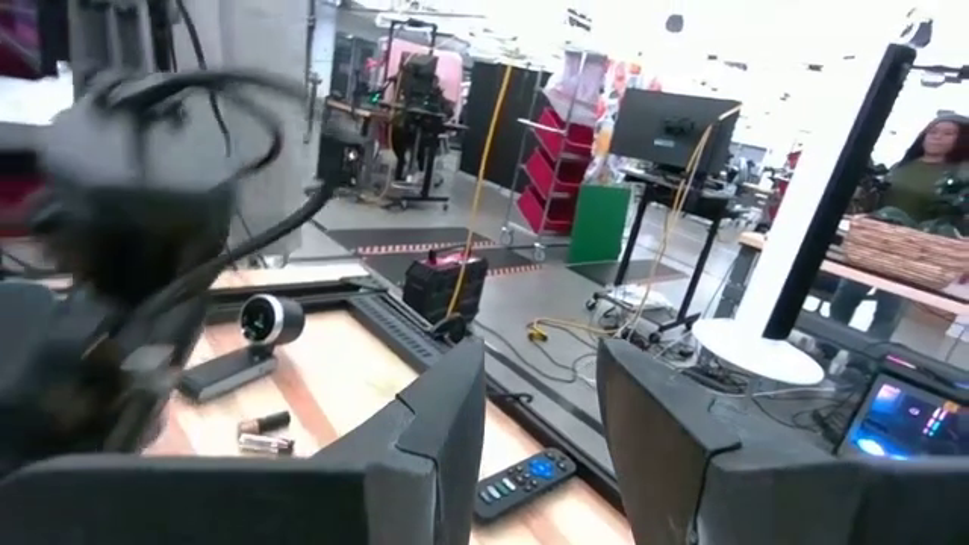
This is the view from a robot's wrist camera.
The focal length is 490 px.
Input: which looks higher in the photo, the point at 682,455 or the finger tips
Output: The finger tips.
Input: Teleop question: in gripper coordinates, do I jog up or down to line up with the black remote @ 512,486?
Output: Down.
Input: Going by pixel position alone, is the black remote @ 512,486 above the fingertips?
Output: No.
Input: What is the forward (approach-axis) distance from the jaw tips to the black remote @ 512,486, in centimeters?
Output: 27.2 cm.
